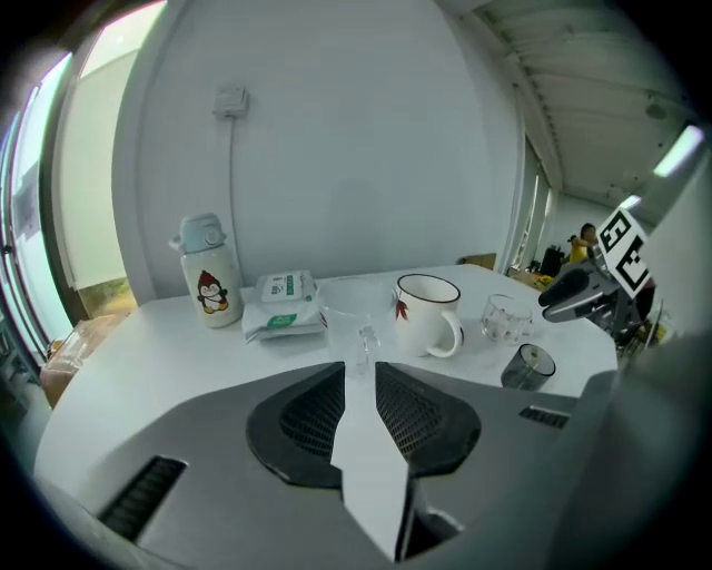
- Give me the range from the camera to point x=441, y=363.
A. 3 cm B. 6 cm C. 20 cm D. 11 cm
- C
- Give me the range from the camera to point x=249, y=263.
A. 27 cm B. 44 cm
- B
- Give me the range from the camera to point x=467, y=234.
A. 52 cm B. 83 cm C. 134 cm D. 214 cm
- B
- Give me the range from the camera to point x=406, y=336.
A. 94 cm B. 19 cm C. 43 cm D. 206 cm
- B
- Give me the range from the camera to point x=257, y=296.
A. 40 cm B. 23 cm C. 69 cm
- B
- Give me the range from the camera to point x=376, y=242.
A. 59 cm B. 36 cm
- A
